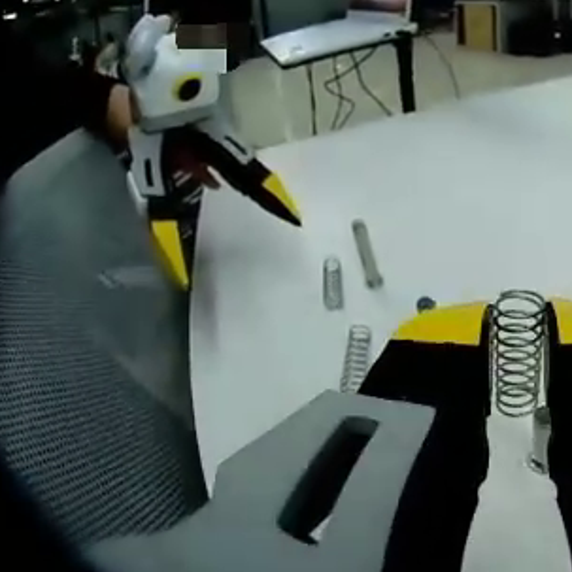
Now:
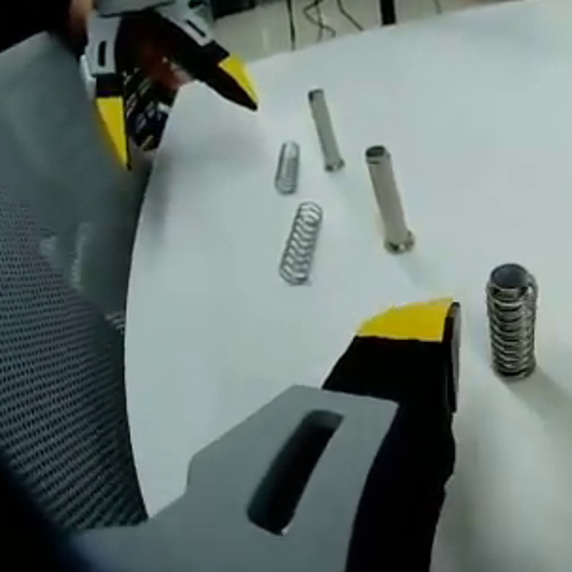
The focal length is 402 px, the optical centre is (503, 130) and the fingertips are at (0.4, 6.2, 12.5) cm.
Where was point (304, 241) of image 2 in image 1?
[358, 358]
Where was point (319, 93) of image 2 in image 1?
[362, 225]
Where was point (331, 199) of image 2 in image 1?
[376, 316]
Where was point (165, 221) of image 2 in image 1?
[216, 324]
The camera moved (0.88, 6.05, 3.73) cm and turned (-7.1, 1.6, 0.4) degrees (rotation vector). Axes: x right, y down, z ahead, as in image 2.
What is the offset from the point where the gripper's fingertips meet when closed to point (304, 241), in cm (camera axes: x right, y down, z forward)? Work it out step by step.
Match in image 1: (358, 358)
Lens distortion: too large to triangulate
Depth by eye ≈ 20.2 cm
Right of the camera ≈ -11.4 cm
Down from the camera ≈ 6.3 cm
From the fingertips = (right, down, depth) - fingertips = (-11.4, 6.3, 20.2) - (0.4, 6.2, 12.5) = (-11.8, 0.1, 7.7) cm
Between the fingers? no
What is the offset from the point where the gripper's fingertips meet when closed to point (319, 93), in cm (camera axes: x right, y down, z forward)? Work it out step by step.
Match in image 1: (362, 225)
Lens distortion: too large to triangulate
Depth by eye ≈ 24.5 cm
Right of the camera ≈ -12.1 cm
Down from the camera ≈ -2.5 cm
From the fingertips = (right, down, depth) - fingertips = (-12.1, -2.5, 24.5) - (0.4, 6.2, 12.5) = (-12.5, -8.7, 12.0) cm
Between the fingers? no
